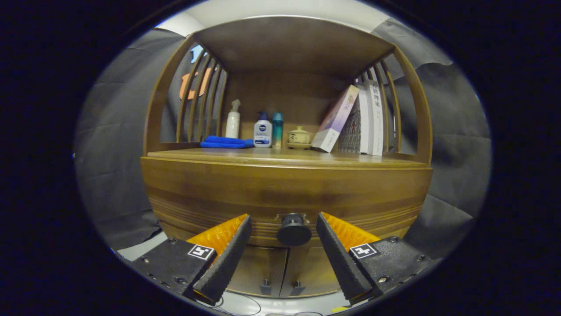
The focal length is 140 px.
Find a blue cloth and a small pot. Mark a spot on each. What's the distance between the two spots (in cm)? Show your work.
Blue cloth: pixel (207, 143), depth ≈ 34.7 cm
Small pot: pixel (299, 136), depth ≈ 41.3 cm
Offset across the image ≈ 25.8 cm
Depth offset = 41.3 − 34.7 = 6.6 cm
Total distance = √(offset across the image² + depth offset²) = √(25.8² + 6.6²) = 26.6 cm
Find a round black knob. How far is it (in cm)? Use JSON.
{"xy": [295, 234], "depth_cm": 13.0}
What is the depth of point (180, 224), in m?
0.163
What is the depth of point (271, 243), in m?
0.168
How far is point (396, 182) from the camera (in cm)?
15.6
